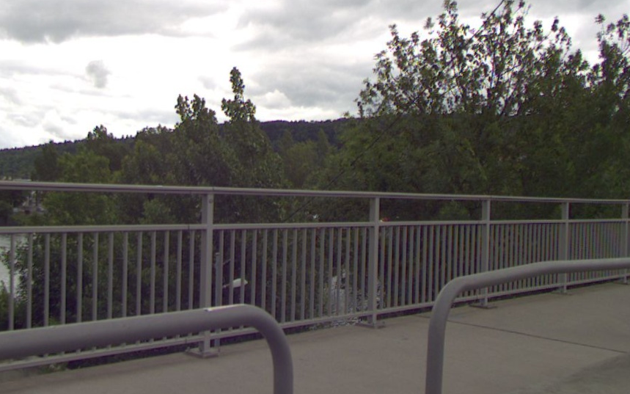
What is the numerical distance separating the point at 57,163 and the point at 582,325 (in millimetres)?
33317

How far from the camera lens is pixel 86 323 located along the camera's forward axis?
31907mm

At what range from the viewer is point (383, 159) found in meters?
17.5

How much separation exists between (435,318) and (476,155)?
761cm

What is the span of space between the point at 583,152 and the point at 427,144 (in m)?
2.97

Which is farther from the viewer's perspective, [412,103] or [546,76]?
[412,103]

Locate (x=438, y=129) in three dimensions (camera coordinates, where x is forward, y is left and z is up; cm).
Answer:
(1735, -275, 149)

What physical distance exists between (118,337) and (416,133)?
19472 mm

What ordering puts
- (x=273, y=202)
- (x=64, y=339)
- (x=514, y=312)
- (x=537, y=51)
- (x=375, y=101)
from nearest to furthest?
(x=514, y=312) < (x=537, y=51) < (x=375, y=101) < (x=273, y=202) < (x=64, y=339)

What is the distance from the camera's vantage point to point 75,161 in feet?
120

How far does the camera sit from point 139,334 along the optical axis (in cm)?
2335

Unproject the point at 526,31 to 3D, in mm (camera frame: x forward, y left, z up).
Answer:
(17958, -4797, 3698)

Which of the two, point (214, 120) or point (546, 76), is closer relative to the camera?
point (546, 76)

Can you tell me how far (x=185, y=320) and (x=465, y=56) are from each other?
11.1 m

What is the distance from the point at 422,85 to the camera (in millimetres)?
16457

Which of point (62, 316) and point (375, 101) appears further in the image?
point (62, 316)

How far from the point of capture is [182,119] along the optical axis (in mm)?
22591

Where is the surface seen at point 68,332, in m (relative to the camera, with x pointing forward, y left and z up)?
(31.47, 11.07, -5.88)

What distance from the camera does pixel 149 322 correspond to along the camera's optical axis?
85.7 feet

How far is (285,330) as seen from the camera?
21.8 metres

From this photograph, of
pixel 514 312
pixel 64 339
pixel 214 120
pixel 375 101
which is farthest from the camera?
pixel 64 339

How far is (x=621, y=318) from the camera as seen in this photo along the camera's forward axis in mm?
8609

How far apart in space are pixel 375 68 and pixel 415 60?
48.4 inches
